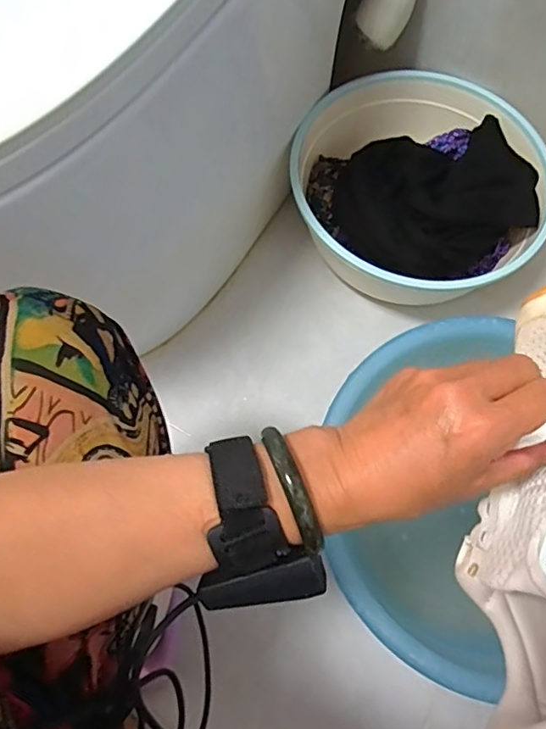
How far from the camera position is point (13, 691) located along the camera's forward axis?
0.314 meters

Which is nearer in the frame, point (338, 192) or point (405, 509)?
point (405, 509)

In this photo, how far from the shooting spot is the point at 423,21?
0.758 m

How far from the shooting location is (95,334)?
324 millimetres

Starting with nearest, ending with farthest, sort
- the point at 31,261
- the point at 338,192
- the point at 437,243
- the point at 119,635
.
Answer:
the point at 119,635 < the point at 31,261 < the point at 437,243 < the point at 338,192

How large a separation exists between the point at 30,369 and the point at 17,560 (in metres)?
0.102

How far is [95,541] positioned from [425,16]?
0.809 meters

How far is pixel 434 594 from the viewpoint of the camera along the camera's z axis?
575 mm

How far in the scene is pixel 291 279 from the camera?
2.735 ft

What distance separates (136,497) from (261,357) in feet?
1.752

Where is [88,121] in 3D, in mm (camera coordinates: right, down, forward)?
(-131, -173, 396)

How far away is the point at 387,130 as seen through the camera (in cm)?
81.3

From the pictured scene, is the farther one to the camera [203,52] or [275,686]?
[275,686]

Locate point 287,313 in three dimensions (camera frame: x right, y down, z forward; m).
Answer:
(0.023, -0.077, 0.818)

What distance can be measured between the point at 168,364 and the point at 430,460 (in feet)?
1.776

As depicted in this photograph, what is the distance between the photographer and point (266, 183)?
0.761 meters

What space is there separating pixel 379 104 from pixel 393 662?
0.757 m

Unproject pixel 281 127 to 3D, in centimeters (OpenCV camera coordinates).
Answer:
(1.2, -31.0, 71.6)

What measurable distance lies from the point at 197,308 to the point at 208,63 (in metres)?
0.358

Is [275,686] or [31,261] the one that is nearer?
[31,261]

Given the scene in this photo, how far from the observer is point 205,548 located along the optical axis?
26.7 cm

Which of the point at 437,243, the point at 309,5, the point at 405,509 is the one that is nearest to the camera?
the point at 405,509

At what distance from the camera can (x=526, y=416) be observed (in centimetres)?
25.6
